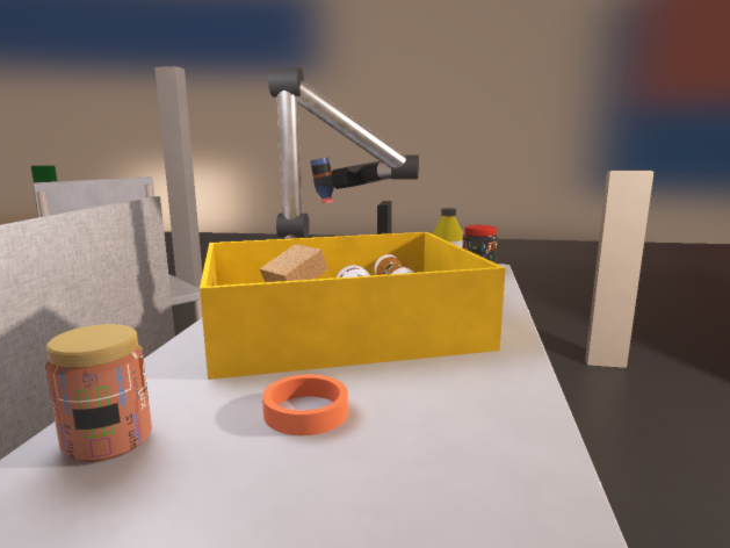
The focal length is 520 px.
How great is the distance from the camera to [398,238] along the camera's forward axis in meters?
0.98

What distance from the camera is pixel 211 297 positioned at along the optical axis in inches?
24.76

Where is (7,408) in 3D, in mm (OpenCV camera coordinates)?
(-637, 238, 903)

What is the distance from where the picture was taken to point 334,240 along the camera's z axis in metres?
0.95

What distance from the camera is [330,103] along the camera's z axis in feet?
3.68

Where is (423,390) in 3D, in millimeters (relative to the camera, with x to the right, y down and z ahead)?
(69, 139, 626)

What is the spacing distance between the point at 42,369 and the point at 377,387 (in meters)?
0.73

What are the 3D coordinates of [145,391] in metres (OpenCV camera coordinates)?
(-0.218, 0.117, 0.510)

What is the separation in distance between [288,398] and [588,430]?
1.56 meters

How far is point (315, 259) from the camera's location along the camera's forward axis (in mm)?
745

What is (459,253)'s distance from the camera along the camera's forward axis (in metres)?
0.84

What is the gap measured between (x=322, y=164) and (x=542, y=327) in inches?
73.28

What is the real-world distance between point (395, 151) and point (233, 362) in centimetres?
71.5

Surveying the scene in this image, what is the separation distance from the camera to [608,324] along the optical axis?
7.537 feet

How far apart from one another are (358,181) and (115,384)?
36.67 inches

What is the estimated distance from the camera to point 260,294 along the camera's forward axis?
2.108ft

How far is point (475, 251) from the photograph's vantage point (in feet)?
3.62
